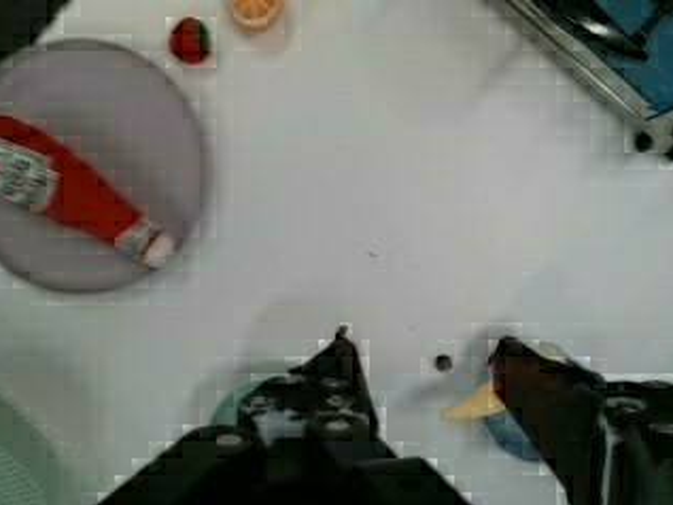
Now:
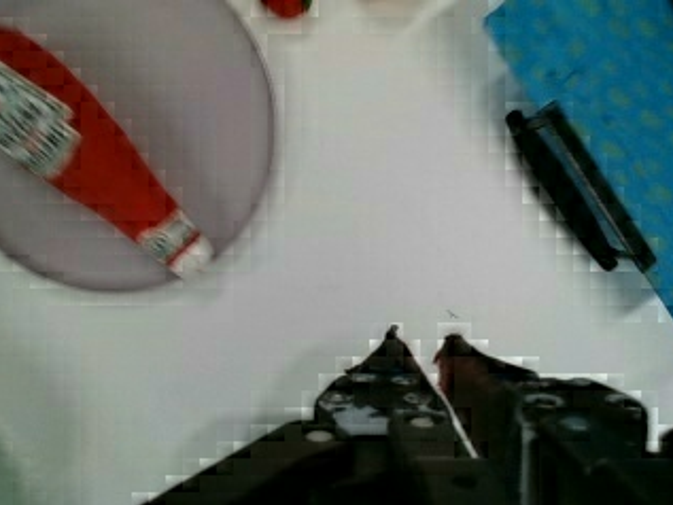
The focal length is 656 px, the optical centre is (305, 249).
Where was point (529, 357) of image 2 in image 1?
[562, 336]
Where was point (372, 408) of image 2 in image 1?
on the gripper
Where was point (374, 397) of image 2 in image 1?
on the gripper
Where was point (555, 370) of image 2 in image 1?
[582, 340]
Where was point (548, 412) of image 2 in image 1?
on the gripper
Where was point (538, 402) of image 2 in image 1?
on the gripper
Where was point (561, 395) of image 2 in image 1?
on the gripper
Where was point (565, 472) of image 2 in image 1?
on the gripper
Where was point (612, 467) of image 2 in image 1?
on the gripper
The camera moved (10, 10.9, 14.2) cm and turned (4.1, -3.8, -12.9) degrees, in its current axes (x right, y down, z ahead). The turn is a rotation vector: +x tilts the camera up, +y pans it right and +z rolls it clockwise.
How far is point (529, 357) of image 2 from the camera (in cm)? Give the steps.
Match in image 1: (562, 336)
Lens distortion: small
Corrected for the turn = (562, 336) rotated by (-4.1, 3.8, 12.9) degrees = (585, 450)
Shift in y = 450 - 357 = 93 px
Pixels from centre = 450 - 249 = 201 px
Depth = (focal length × move down - pixels from centre × move ahead) / shift = (656 × 10.9 - 201 × 14.2) / 93 = (7150.4 - 2854.2) / 93 = 4296.2 / 93 = 46.2 cm
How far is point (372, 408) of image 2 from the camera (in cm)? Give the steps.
Match in image 1: it moves with the camera, so can't triangulate
Depth ≈ 12.2 cm
